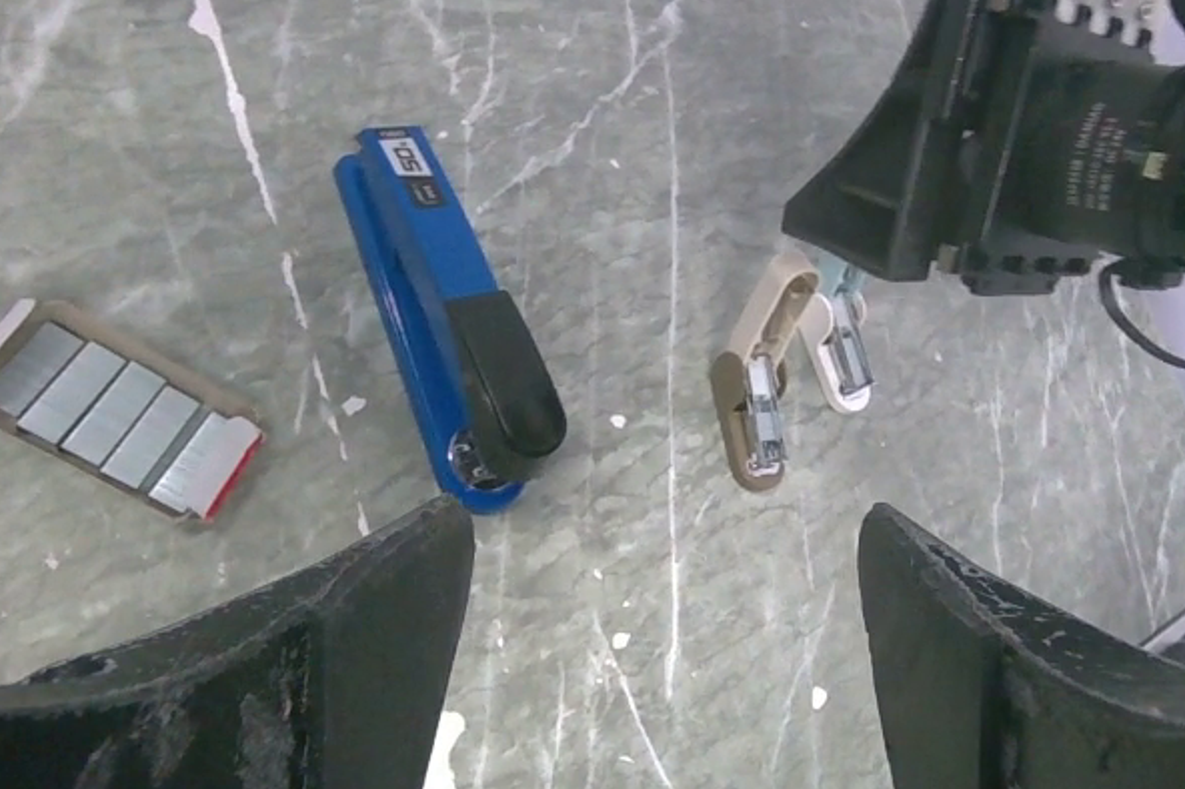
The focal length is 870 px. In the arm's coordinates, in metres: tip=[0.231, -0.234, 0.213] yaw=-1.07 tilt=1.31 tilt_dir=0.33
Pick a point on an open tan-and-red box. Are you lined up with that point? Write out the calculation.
Open tan-and-red box: pixel (99, 411)
Going straight down, the gripper lands at: (373, 631)
Error right in the picture ~ -0.097 m
Error up in the picture ~ 0.061 m
Picture right, in the arm's axes = (cos(yaw), sin(yaw)) = (cos(-1.07), sin(-1.07)) = (0.480, -0.877)
Picture up, in the arm's axes = (-sin(yaw), cos(yaw)) = (0.877, 0.480)
Move = error right * picture right + error up * picture up = -0.097 * (0.480, -0.877) + 0.061 * (0.877, 0.480) = (0.007, 0.114) m
Target = tip + move = (0.231, -0.234) + (0.007, 0.114) = (0.238, -0.120) m
Length of the move = sqrt(0.007**2 + 0.114**2) = 0.114 m
Lined up (within 0.02 m)? 0.114 >= 0.02, so no
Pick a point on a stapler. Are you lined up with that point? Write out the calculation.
Stapler: pixel (449, 349)
Going straight down, the gripper lands at: (373, 631)
Error right in the picture ~ 0.001 m
Error up in the picture ~ 0.092 m
Picture right, in the arm's axes = (cos(yaw), sin(yaw)) = (cos(-1.07), sin(-1.07)) = (0.480, -0.877)
Picture up, in the arm's axes = (-sin(yaw), cos(yaw)) = (0.877, 0.480)
Move = error right * picture right + error up * picture up = 0.001 * (0.480, -0.877) + 0.092 * (0.877, 0.480) = (0.081, 0.043) m
Target = tip + move = (0.231, -0.234) + (0.081, 0.043) = (0.312, -0.191) m
Length of the move = sqrt(0.081**2 + 0.043**2) = 0.092 m
Lined up (within 0.02 m)? 0.092 >= 0.02, so no
